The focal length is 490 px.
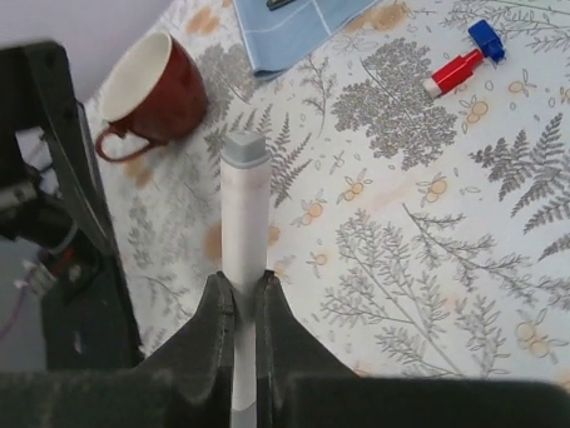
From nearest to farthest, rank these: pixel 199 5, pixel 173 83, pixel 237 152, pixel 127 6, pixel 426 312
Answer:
1. pixel 237 152
2. pixel 426 312
3. pixel 173 83
4. pixel 199 5
5. pixel 127 6

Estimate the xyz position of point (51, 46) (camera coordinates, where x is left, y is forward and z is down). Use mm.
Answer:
(129, 265, -93)

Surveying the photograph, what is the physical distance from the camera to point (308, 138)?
1.371 ft

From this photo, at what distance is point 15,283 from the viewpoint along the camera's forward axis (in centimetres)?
64.9

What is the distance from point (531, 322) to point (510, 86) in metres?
0.15

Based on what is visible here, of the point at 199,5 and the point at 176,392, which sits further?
the point at 199,5

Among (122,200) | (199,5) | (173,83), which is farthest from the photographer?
(199,5)

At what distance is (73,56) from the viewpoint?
76.4cm

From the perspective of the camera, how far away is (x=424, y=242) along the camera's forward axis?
12.28 inches

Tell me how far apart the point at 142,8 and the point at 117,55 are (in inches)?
3.40

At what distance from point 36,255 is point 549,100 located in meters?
0.61

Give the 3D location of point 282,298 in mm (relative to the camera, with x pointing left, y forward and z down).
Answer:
(1, 122, 21)

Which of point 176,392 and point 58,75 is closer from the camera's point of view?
point 176,392

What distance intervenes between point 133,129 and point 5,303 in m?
0.34

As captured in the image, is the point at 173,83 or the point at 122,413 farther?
the point at 173,83

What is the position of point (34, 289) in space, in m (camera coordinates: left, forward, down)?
(0.318, 0.602, 0.096)

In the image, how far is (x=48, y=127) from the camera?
0.27 m

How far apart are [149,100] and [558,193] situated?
350mm

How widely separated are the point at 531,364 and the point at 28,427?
0.26 meters

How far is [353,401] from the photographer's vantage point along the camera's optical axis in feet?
0.11

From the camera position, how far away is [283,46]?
497mm

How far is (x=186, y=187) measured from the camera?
0.50 meters

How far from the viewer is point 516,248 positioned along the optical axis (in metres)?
0.28
